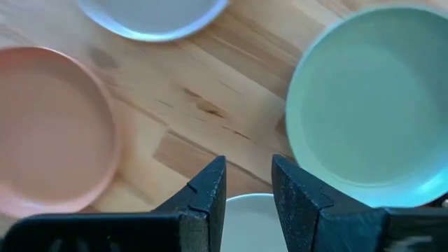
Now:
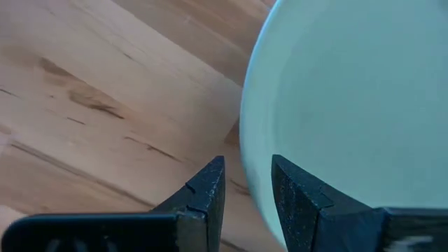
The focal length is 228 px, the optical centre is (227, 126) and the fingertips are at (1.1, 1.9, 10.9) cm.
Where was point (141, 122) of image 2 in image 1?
[232, 119]
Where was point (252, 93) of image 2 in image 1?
[290, 104]
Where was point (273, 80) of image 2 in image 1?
[301, 95]
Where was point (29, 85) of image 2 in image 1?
[178, 101]
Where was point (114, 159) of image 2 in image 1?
[217, 139]
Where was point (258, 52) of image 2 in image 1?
[294, 82]
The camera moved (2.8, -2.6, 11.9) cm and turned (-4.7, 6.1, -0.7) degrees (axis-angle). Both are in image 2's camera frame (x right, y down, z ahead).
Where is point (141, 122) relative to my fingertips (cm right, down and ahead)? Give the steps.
In image 1: (232, 119)
Lens distortion: small
Corrected for the turn = (232, 119) rotated by (4.7, -6.1, 0.7) degrees = (208, 100)
Parallax in x = 208 - 141 = 67 px
Pixels from centre = 208 - 227 = -19 px
Depth = (focal length × move right - pixels from centre × move ahead) / parallax = (228 × 2.8 - (-19) × 11.9) / 67 = (638.4 - (-226.1)) / 67 = 864.5 / 67 = 12.9 cm
Right of the camera = (x - centre x) × depth / focal length = (141 - 227) × 12.9 / 228 = -4.9 cm
Down from the camera = (y - centre y) × depth / focal length = (122 - 126) × 12.9 / 228 = -0.2 cm
From the fingertips = (right, down, depth) - fingertips = (-4.9, -0.2, 12.9) - (1.1, 1.9, 10.9) = (-6.0, -2.1, 2.0) cm
Between the fingers? no
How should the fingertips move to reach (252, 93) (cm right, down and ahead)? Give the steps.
In image 1: (290, 104)
Lens distortion: small, but the parallax is too slight for a reliable depth
Depth ≈ 10.8 cm
Right of the camera = (x - centre x) × depth / focal length = (252 - 227) × 10.8 / 228 = 1.2 cm
Down from the camera = (y - centre y) × depth / focal length = (93 - 126) × 10.8 / 228 = -1.6 cm
From the fingertips = (right, down, depth) - fingertips = (1.2, -1.6, 10.8) - (1.1, 1.9, 10.9) = (0.1, -3.5, -0.1) cm
Between the fingers? no
